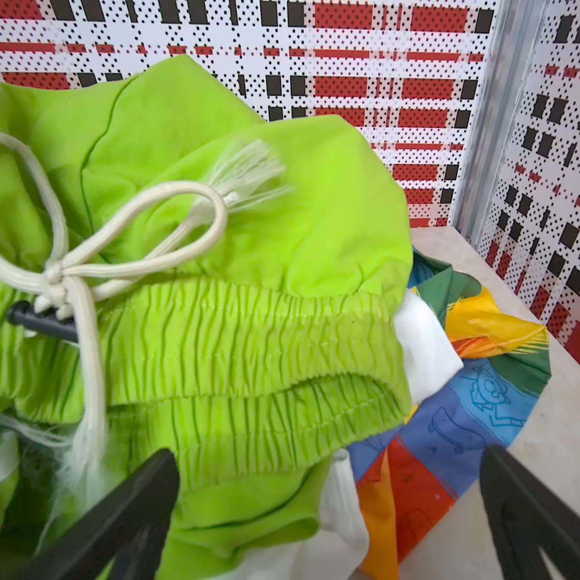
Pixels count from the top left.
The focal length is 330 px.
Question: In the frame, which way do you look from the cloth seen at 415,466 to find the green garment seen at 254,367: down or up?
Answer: up

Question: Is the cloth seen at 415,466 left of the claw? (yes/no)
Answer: no

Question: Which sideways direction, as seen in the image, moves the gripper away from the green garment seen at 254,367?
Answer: right

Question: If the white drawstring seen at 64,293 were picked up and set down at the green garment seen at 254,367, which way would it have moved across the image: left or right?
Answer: right

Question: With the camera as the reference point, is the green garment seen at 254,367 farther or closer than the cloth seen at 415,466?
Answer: closer

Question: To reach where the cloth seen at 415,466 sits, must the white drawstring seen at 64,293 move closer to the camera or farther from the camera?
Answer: farther

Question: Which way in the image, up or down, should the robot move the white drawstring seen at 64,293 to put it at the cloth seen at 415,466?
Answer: down

